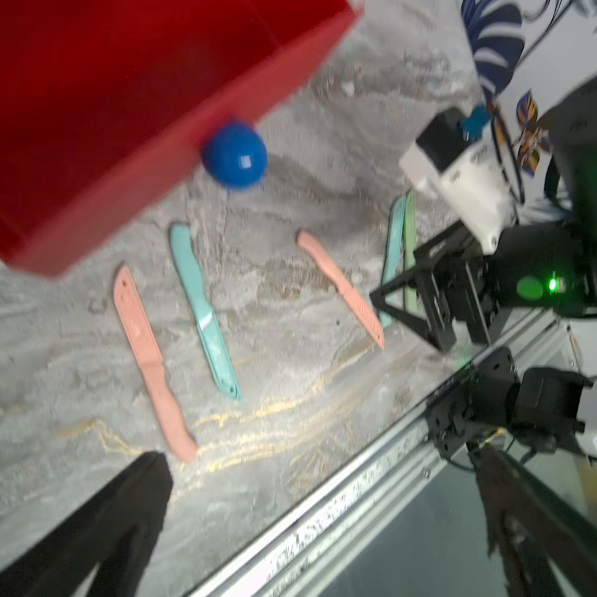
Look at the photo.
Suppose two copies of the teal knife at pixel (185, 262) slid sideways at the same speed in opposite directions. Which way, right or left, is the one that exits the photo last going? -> Right.
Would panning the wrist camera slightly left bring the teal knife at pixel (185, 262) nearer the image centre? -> Yes.
